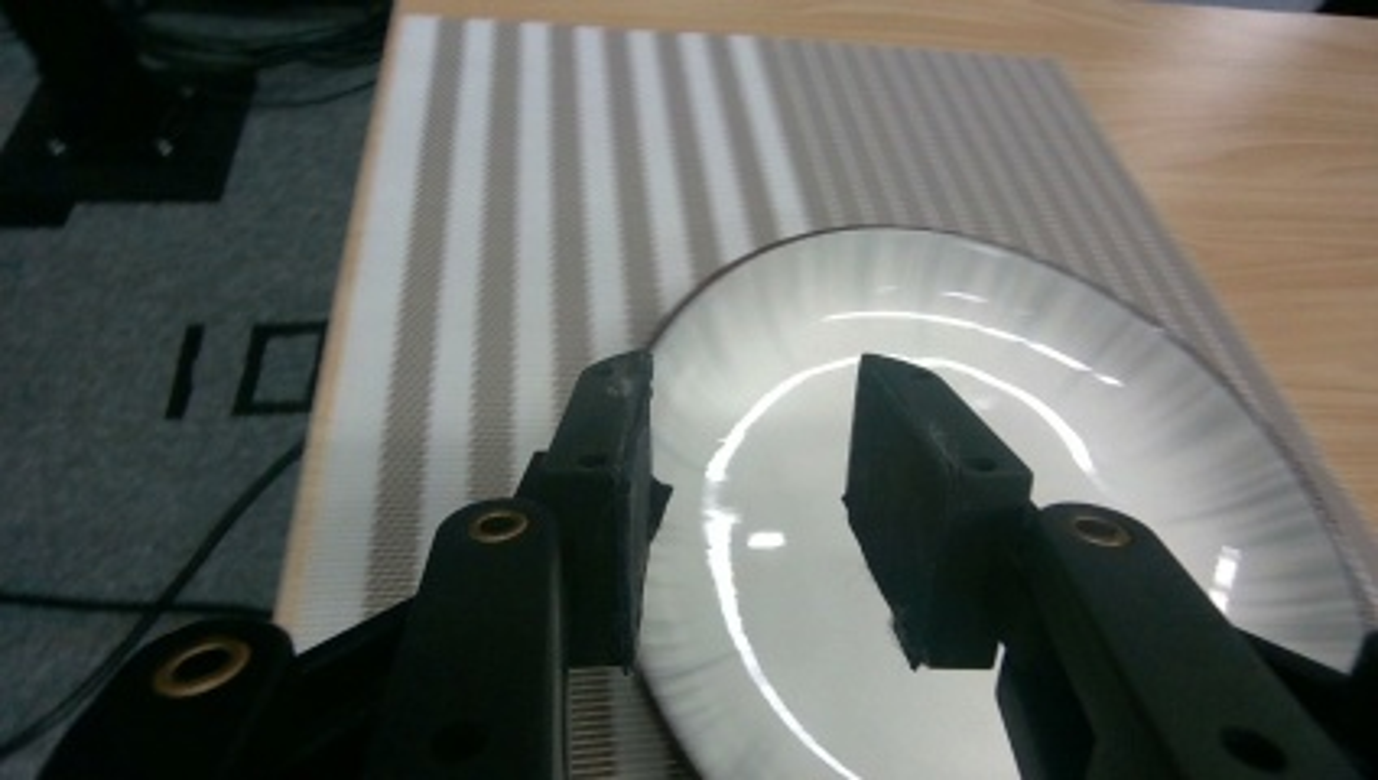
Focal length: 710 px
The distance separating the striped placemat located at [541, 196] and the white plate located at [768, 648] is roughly 17 cm.
